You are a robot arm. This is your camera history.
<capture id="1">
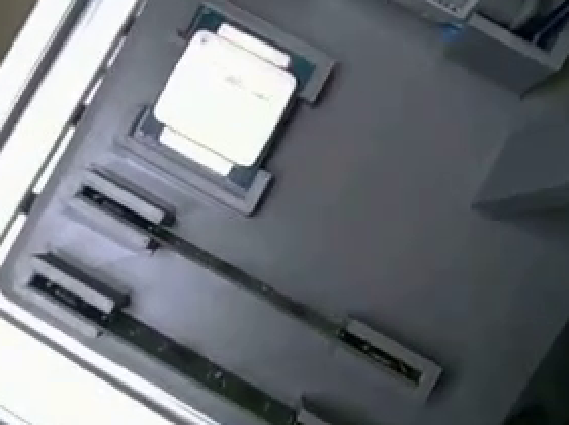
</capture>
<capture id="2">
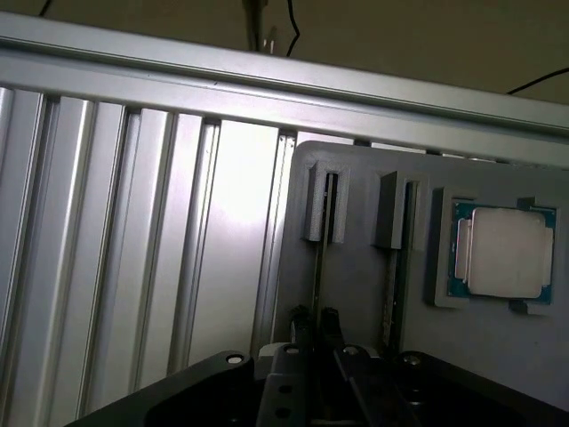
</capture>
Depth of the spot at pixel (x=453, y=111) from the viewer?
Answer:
0.187 metres.
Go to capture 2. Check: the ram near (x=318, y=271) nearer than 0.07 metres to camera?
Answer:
No.
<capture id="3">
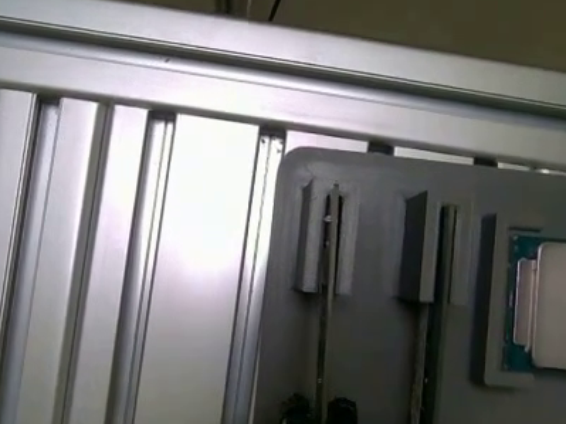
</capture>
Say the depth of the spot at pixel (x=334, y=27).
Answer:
1.082 metres.
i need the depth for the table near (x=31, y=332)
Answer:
0.185 metres.
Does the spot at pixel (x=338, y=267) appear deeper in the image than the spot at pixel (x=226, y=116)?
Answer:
No.
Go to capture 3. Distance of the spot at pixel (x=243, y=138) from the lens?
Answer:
0.200 metres.
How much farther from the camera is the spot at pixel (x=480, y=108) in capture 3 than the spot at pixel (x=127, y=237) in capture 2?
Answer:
0.041 metres.
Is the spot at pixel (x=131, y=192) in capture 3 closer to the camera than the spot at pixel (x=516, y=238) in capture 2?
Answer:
No.
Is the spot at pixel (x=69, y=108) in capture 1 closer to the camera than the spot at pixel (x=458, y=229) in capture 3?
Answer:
No.
